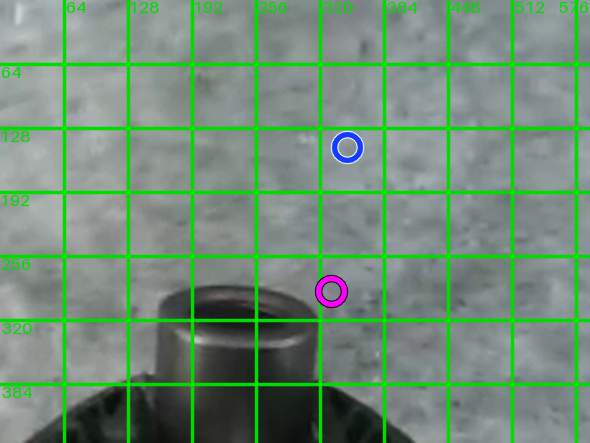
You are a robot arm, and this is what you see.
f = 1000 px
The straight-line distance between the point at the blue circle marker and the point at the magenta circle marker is 19 mm.
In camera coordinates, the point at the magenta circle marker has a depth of 133 mm.
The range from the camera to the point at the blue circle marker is 130 mm.
